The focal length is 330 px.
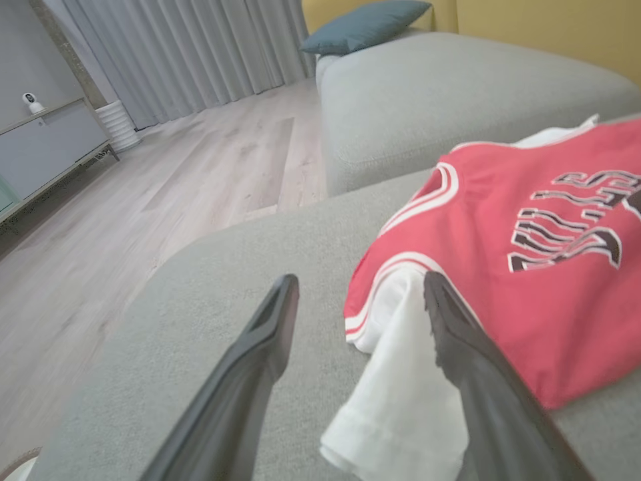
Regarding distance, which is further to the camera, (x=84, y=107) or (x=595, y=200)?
(x=84, y=107)

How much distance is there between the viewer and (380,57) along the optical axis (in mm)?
1061

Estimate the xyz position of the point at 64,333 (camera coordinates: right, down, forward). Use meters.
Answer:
(-0.762, 0.277, 1.028)

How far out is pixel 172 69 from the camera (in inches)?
132.64

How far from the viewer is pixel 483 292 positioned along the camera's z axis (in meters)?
0.170

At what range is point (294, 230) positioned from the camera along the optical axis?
1.156ft

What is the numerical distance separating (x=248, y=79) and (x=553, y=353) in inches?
147.64

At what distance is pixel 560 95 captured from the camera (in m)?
0.486

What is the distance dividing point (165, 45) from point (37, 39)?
963 mm

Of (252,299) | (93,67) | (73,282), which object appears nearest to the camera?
(252,299)

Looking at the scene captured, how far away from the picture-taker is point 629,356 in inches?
5.04

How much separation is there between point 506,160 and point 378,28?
1385 mm

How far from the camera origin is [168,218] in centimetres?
147.3

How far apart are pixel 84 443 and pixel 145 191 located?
6.114ft

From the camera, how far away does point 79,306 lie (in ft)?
3.681

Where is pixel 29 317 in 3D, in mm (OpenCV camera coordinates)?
(-983, 263, 1172)

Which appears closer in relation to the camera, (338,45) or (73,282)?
(73,282)

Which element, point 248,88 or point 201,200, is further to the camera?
point 248,88

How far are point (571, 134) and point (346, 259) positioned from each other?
0.273 meters

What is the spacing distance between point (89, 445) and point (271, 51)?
363.1 centimetres

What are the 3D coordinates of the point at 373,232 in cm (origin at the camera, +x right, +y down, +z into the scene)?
(4.8, -0.7, 28.9)

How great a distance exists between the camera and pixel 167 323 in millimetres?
297

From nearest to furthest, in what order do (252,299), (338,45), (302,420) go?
1. (302,420)
2. (252,299)
3. (338,45)
